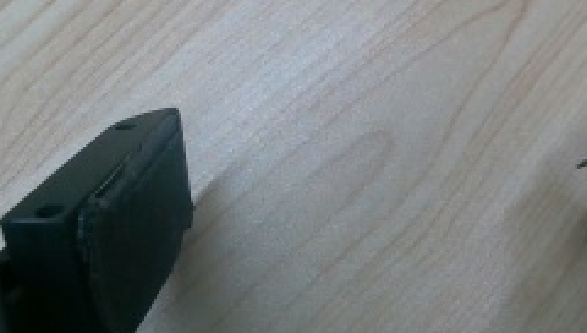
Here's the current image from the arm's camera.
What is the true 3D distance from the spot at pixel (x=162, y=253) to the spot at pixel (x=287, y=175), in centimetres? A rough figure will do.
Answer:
3 centimetres
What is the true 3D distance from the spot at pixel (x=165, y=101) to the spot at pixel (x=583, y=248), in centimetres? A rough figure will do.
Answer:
9 centimetres
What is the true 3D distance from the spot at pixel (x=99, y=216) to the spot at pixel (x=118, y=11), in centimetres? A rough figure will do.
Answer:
8 centimetres
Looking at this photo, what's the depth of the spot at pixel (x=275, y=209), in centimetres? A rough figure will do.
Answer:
It's 10 centimetres away.
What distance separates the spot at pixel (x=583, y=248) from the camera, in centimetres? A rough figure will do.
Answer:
Somewhere near 9 centimetres.
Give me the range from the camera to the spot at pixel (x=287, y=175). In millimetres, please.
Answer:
Approximately 106 millimetres.
